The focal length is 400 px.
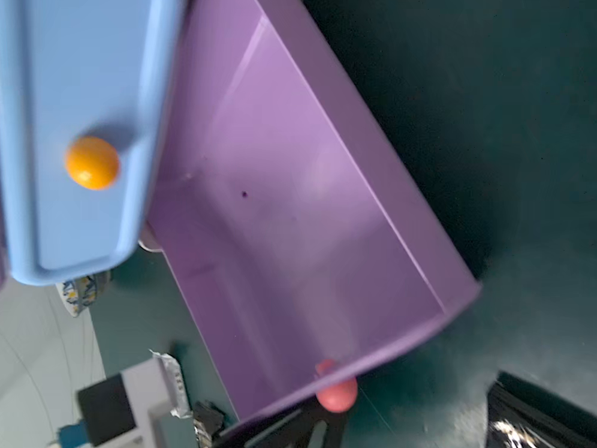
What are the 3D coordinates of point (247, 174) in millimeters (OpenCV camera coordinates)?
(-35, -31, 293)

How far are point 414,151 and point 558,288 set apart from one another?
91mm

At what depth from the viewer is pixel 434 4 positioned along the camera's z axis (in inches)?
7.69

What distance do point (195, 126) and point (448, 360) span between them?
0.726ft

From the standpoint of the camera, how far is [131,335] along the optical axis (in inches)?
22.28

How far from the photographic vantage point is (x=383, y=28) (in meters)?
0.216

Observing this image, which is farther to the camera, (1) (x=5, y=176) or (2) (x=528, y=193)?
(1) (x=5, y=176)

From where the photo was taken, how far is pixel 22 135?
0.187m

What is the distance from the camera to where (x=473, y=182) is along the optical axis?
0.621 ft

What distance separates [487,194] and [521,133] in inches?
1.09

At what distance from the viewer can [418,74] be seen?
0.204 meters

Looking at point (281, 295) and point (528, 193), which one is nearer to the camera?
point (528, 193)

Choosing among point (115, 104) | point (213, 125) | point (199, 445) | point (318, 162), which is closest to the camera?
point (115, 104)

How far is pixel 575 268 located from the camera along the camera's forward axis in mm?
162

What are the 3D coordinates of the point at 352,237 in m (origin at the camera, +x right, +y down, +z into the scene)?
(0.033, 0.008, 0.240)

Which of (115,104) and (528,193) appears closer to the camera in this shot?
(528,193)

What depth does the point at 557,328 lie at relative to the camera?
0.168 m

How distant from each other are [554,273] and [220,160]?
22.9cm

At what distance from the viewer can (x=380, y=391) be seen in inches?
9.62

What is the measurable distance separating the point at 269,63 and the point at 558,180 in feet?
0.529

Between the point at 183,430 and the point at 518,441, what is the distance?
0.416 meters

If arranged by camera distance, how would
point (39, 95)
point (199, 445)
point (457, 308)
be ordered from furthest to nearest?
point (199, 445)
point (39, 95)
point (457, 308)

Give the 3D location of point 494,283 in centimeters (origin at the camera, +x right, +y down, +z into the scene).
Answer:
(9.4, 2.7, 18.6)
